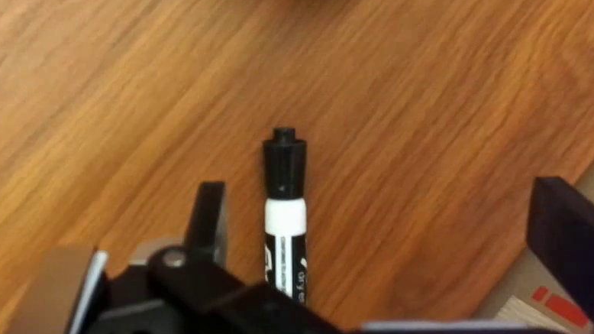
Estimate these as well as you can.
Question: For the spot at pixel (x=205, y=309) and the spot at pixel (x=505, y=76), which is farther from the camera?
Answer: The spot at pixel (x=505, y=76)

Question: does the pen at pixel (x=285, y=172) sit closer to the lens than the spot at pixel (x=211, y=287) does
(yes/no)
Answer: No

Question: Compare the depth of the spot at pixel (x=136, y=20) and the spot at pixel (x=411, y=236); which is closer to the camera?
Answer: The spot at pixel (x=136, y=20)

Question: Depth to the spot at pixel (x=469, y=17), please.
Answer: 24 centimeters

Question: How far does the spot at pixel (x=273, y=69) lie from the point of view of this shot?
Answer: 23 centimeters

